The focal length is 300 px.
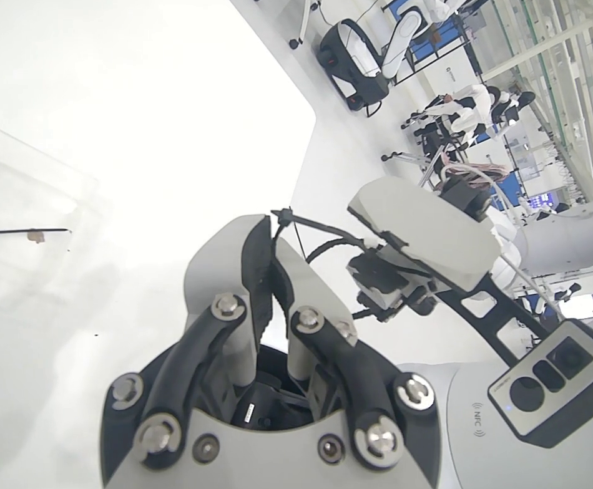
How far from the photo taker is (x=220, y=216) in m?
0.388

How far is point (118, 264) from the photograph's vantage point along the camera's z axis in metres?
0.270

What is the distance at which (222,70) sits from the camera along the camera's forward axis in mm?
472

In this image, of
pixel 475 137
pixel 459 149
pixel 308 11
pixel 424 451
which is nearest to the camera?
pixel 424 451

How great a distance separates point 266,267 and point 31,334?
220mm

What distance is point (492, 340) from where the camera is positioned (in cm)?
21.4

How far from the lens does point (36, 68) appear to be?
25.1 cm

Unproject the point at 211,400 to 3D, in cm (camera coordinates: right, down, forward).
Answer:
(-2.3, 4.2, 7.9)

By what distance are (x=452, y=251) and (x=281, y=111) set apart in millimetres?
539

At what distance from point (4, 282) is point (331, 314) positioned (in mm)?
255

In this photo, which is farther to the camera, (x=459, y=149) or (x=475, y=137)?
(x=475, y=137)

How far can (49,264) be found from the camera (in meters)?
0.226

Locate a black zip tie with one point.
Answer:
(286, 215)

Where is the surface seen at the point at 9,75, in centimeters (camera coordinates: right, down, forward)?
(-26.0, -15.3, 23.2)

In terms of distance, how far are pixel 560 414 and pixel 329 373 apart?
0.149 meters

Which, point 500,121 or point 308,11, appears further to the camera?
point 500,121

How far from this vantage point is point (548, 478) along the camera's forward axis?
0.967 ft

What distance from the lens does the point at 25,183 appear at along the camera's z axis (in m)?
0.225

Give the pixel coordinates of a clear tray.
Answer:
(20, 158)
